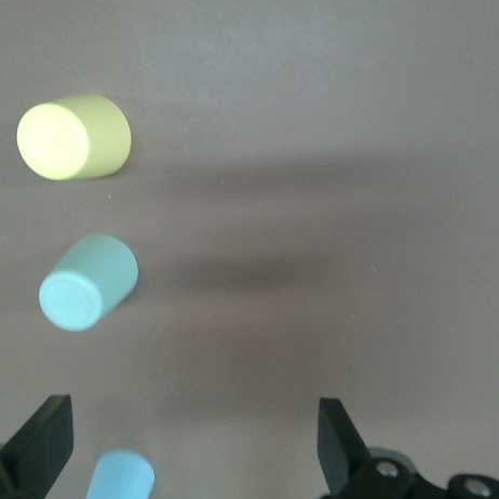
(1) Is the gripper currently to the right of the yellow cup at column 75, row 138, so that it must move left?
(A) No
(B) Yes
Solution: (B) Yes
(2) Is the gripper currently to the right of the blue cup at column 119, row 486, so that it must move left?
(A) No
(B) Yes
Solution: (B) Yes
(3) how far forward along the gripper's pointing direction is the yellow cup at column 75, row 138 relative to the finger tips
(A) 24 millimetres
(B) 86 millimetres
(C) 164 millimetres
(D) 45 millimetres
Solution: (C) 164 millimetres
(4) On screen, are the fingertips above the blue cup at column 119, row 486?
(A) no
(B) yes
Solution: (B) yes
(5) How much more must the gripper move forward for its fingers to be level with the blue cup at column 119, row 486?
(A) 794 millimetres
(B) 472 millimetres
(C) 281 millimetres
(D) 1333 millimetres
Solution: (C) 281 millimetres
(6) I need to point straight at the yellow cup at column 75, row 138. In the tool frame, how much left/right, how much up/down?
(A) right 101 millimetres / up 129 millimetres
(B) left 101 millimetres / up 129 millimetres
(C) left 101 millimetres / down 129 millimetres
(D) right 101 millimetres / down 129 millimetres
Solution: (B) left 101 millimetres / up 129 millimetres
